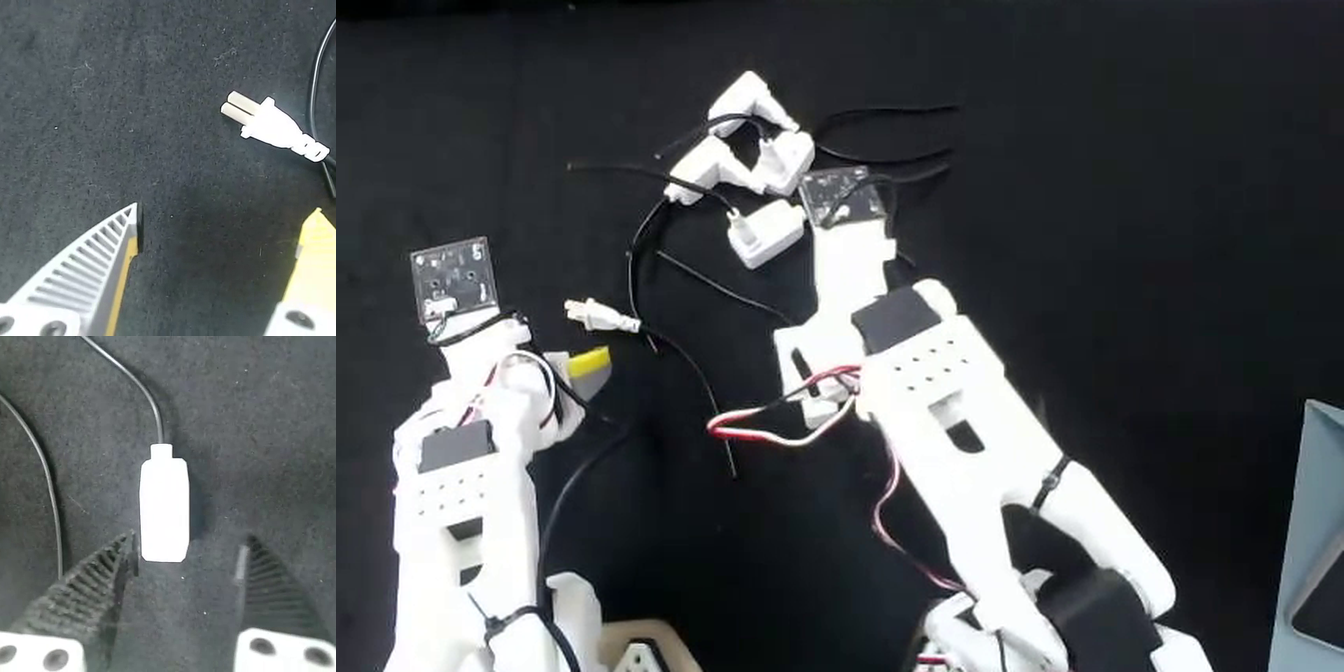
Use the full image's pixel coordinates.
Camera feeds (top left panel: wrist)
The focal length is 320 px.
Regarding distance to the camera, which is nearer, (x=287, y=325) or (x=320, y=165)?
(x=287, y=325)

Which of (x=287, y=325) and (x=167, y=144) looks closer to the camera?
(x=287, y=325)

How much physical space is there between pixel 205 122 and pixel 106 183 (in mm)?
60

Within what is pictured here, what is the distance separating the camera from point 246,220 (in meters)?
0.161

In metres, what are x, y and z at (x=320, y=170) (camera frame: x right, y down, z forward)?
(0.077, 0.001, 0.164)

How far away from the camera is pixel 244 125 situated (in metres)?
0.161

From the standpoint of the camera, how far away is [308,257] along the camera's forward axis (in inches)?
3.95

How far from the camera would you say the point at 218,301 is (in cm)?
15.6

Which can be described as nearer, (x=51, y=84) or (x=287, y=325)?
(x=287, y=325)

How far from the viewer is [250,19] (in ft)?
0.569

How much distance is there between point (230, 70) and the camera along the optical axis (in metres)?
0.170

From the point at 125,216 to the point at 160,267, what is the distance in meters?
0.052

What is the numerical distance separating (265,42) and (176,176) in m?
0.087

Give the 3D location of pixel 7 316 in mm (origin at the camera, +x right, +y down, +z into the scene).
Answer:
(-37, 34, 72)

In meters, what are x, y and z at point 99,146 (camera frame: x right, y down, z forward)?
(-0.035, -0.011, 0.164)

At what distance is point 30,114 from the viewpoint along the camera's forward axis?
6.53 inches

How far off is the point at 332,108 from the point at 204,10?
0.085 metres

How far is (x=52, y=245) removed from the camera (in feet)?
0.518

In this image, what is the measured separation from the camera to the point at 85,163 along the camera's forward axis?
0.163 meters

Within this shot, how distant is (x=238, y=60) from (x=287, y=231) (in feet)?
0.300

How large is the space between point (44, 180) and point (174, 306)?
90 mm
